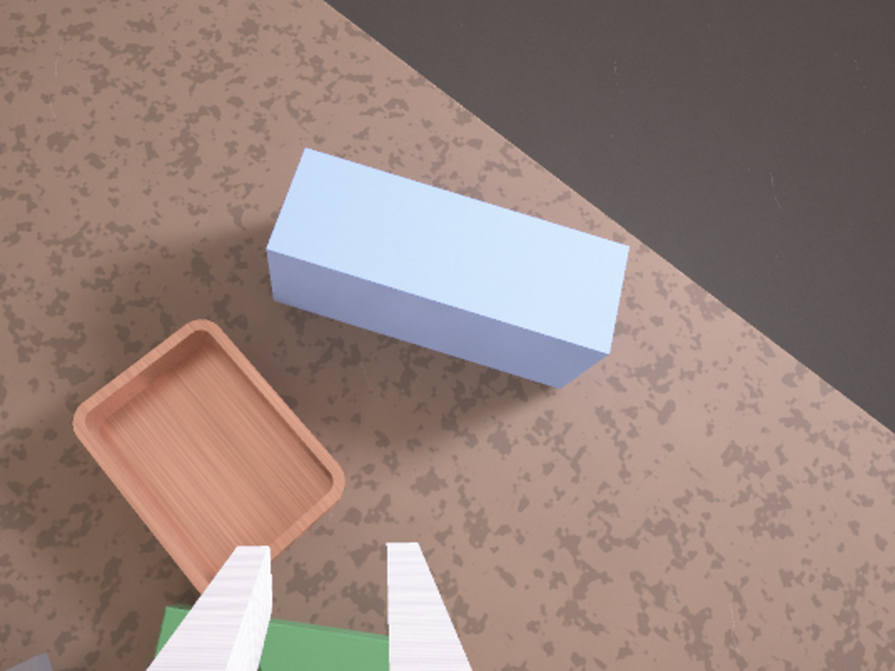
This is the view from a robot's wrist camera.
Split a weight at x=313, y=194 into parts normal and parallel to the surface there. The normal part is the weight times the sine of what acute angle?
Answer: approximately 90 degrees
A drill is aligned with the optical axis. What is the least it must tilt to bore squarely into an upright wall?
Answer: approximately 70 degrees
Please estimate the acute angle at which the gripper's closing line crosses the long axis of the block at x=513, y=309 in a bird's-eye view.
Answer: approximately 18 degrees
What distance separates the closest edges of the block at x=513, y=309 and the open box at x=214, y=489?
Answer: approximately 2.5 cm
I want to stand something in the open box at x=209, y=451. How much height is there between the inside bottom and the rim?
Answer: approximately 1.7 cm
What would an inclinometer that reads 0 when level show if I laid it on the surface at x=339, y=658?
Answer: approximately 0 degrees
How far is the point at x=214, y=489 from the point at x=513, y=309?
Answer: approximately 12.0 cm
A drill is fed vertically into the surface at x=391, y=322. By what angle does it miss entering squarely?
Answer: approximately 90 degrees
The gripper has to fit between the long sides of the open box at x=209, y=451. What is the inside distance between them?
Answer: approximately 5.0 cm
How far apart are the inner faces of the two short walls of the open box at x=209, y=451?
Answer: approximately 7.2 cm
